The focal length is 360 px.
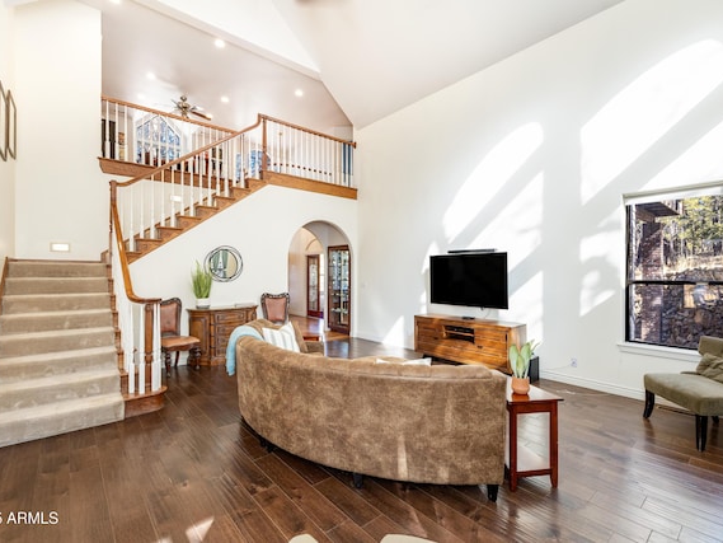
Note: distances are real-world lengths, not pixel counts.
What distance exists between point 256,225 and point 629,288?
5.52 metres

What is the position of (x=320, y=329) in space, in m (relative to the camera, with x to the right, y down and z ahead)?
(-0.95, 1.39, 8.52)

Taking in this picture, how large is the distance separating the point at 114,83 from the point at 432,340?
8.59 meters

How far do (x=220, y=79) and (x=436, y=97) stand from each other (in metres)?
4.69

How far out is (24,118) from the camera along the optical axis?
17.1ft

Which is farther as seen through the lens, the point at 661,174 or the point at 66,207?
the point at 66,207

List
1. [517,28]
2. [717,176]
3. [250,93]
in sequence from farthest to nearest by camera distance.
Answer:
[250,93], [517,28], [717,176]

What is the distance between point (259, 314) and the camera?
6443mm

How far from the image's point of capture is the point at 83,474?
2.51 m

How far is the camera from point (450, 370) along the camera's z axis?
2.12 metres

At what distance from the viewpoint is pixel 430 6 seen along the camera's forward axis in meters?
4.95

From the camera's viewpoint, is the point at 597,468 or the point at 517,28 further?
the point at 517,28

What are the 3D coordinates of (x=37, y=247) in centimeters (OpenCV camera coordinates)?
(-465, -35, 533)

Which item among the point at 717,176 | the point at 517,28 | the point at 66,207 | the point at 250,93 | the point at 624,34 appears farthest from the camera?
the point at 250,93

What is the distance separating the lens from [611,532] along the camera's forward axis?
6.14ft

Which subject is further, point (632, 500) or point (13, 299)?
point (13, 299)

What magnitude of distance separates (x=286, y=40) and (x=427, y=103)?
289 centimetres

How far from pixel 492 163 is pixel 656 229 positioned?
7.23 feet

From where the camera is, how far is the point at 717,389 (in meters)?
2.73

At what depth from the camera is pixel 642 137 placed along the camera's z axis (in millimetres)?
3764

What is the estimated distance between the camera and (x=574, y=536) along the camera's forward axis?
6.08 feet

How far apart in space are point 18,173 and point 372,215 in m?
5.45

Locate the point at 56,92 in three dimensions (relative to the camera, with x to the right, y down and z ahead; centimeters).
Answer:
(-447, -263, 542)
